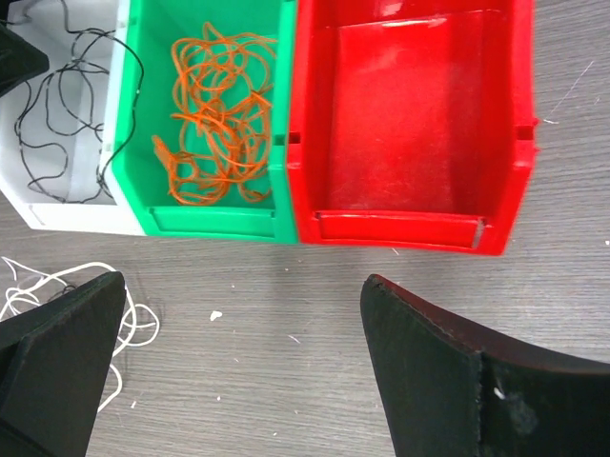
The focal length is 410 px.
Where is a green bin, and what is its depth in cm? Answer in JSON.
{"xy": [167, 21], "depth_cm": 29.7}
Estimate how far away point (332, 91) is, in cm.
30.0
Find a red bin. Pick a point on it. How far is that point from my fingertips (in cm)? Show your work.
Where the fingertips would meet: at (239, 283), depth ≈ 14.9 cm
Red bin: at (414, 121), depth ≈ 28.4 cm
Forward = object depth - fingertip depth = 28.4 - 14.9 = 13.5 cm
Right of the fingertips ≈ 11.8 cm
Down from the fingertips ≈ -9.6 cm
Distance = √(forward² + right² + down²) = √(13.5² + 11.8² + (-9.6)²) = 20.3 cm
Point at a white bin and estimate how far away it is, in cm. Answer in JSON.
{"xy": [102, 216], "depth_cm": 32.2}
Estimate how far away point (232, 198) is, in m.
0.320
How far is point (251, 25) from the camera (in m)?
0.314
